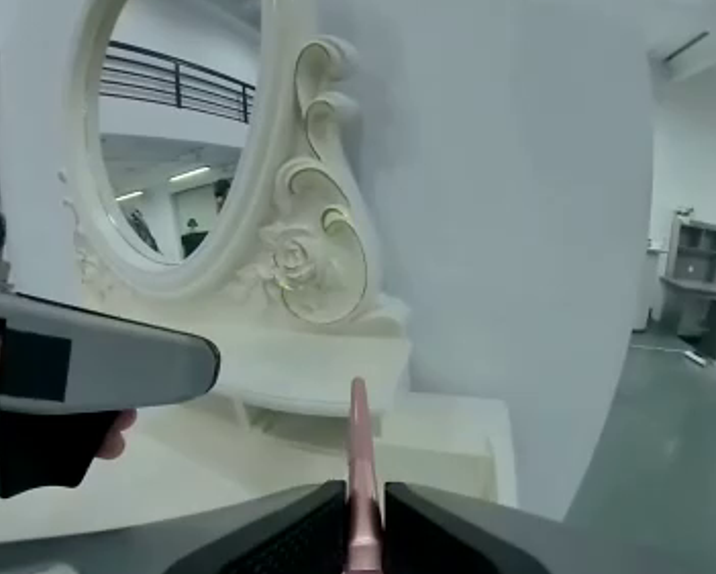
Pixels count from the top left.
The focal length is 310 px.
Point x=211, y=293 or point x=449, y=233, farther from camera? point x=211, y=293
How far is point x=211, y=293 from point x=337, y=489 (millimeters)? Digits only. 390
quick check: point x=337, y=489 or point x=604, y=180 closer to cam? point x=337, y=489
Which one is closer up, point x=378, y=180 or point x=637, y=413? point x=378, y=180
What distance separates point x=202, y=254 from the camera (millimeters)? Digits only. 390
